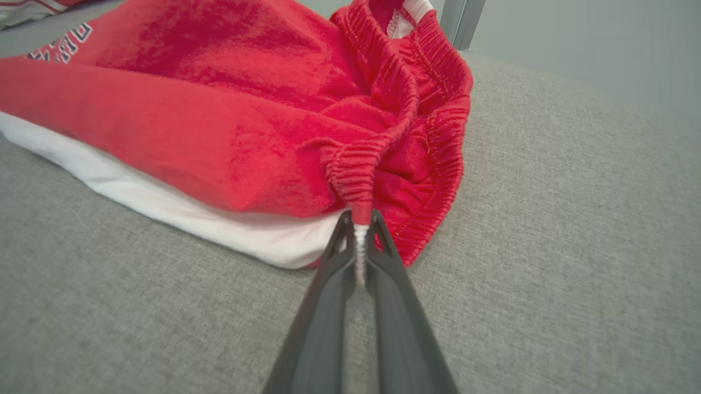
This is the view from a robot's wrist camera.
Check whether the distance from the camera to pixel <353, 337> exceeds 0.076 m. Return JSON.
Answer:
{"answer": true}
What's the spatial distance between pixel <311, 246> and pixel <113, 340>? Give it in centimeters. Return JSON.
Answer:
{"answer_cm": 8.2}
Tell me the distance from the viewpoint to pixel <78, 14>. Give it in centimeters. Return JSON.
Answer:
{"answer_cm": 28.1}
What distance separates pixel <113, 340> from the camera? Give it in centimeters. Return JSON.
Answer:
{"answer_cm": 9.8}
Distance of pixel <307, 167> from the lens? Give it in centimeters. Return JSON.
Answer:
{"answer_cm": 10.4}
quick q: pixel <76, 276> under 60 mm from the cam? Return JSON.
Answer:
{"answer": false}
